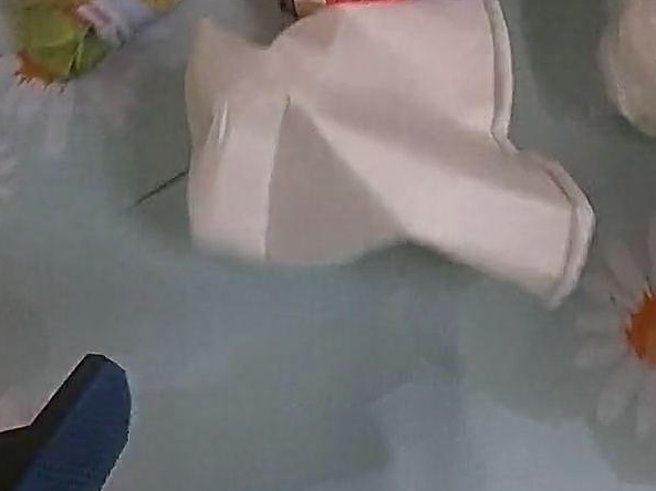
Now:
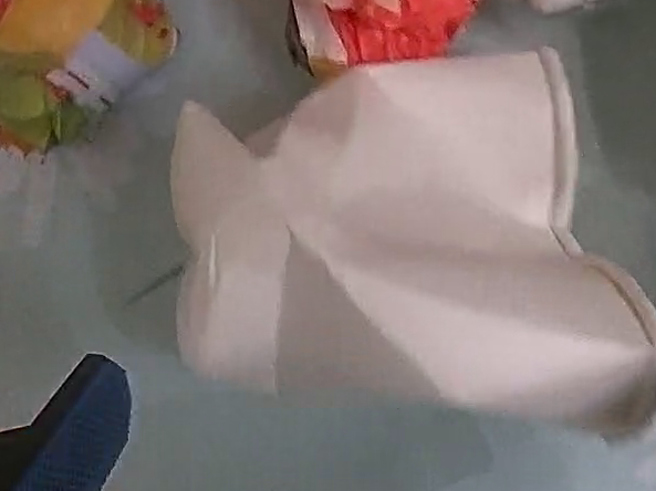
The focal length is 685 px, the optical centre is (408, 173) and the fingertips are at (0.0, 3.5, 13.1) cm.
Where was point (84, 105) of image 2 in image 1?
[104, 38]
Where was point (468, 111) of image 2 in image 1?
[426, 40]
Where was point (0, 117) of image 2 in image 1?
[27, 51]
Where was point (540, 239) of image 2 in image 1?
[484, 140]
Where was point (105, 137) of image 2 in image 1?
[117, 71]
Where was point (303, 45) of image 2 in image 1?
out of view
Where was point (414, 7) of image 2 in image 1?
out of view
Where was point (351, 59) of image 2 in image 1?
out of view
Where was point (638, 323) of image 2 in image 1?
[560, 188]
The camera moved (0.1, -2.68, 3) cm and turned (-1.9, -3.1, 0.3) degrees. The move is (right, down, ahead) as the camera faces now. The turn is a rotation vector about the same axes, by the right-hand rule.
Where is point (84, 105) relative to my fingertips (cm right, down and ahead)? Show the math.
In image 1: (104, 38)
Lens distortion: too large to triangulate
Depth ≈ 14.8 cm
Right of the camera ≈ -7.6 cm
Down from the camera ≈ -1.6 cm
Offset = (right, down, depth) − fingertips = (-7.6, -1.6, 14.8) − (0.0, 3.5, 13.1) = (-7.6, -5.1, 1.7) cm
Between the fingers? no
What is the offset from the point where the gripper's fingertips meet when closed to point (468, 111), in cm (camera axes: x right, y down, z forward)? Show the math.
In image 1: (426, 40)
Lens distortion: small
With the camera's turn undone = (426, 40) rotated by (1.9, 3.1, -0.3) degrees = (463, 16)
Disparity in y = 16 − 111 = -95 px
Pixels from centre = 16 − 173 = -157 px
Depth = (focal length × move down − pixels from centre × move ahead) ÷ disparity = (685 × (-2.68) − (-157) × 3) ÷ (-95) = (-1835.8 − (-471)) ÷ (-95) = -1364.8 ÷ (-95) = 14.4 cm
Right of the camera = (x − centre x) × depth ÷ focal length = (468 − 408) × 14.4 ÷ 685 = 1.3 cm
Down from the camera = (y − centre y) × depth ÷ focal length = (111 − 173) × 14.4 ÷ 685 = -1.3 cm
Offset = (right, down, depth) − fingertips = (1.3, -1.3, 14.4) − (0.0, 3.5, 13.1) = (1.3, -4.8, 1.3) cm
Between the fingers? no
